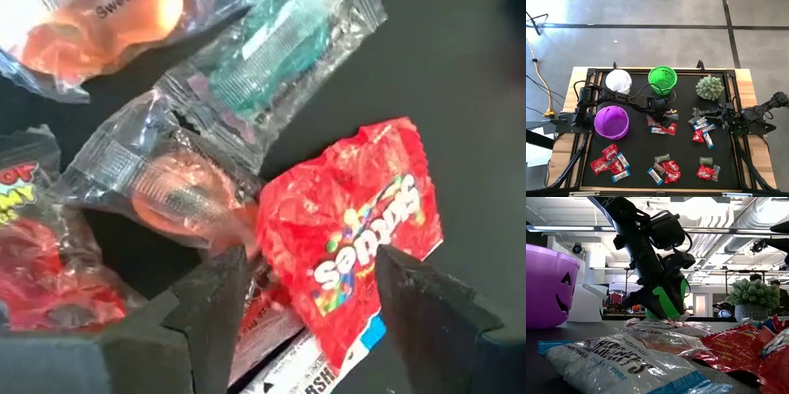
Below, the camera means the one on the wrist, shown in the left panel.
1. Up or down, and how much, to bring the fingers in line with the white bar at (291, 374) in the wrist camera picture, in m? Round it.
down: 0.05 m
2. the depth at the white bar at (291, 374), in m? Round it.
0.13 m
